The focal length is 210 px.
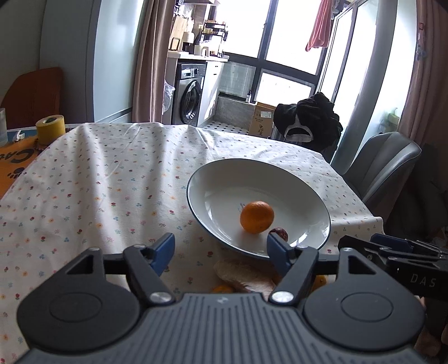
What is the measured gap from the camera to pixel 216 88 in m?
2.503

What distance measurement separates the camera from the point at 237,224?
0.910 feet

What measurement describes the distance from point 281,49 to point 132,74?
6.981ft

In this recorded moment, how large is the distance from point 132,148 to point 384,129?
1426 mm

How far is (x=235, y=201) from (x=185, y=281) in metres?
0.149

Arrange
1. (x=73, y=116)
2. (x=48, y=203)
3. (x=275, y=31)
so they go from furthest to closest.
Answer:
(x=275, y=31), (x=73, y=116), (x=48, y=203)

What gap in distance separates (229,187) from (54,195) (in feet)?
0.933

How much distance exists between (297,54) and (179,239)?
285.5 centimetres

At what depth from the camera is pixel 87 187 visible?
0.266m

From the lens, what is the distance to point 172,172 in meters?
0.358

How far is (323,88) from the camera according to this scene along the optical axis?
209.4cm

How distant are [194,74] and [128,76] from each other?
2.963 ft

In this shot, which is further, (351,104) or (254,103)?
(254,103)

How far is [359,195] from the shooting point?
1026mm

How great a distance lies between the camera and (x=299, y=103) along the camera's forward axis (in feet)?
3.894

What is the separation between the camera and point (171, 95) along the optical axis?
152.6 cm

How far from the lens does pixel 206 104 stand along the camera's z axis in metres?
2.375

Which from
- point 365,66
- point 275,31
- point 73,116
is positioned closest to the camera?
point 73,116

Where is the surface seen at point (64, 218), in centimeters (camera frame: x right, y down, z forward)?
(-21.1, 4.4, 22.0)

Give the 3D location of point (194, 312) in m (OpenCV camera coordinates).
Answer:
(-0.008, 0.037, 0.052)

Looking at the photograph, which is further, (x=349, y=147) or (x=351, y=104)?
(x=351, y=104)

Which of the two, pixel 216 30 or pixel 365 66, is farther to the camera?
pixel 216 30

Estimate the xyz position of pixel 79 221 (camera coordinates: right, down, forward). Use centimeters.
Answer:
(-18.7, 4.5, 22.7)
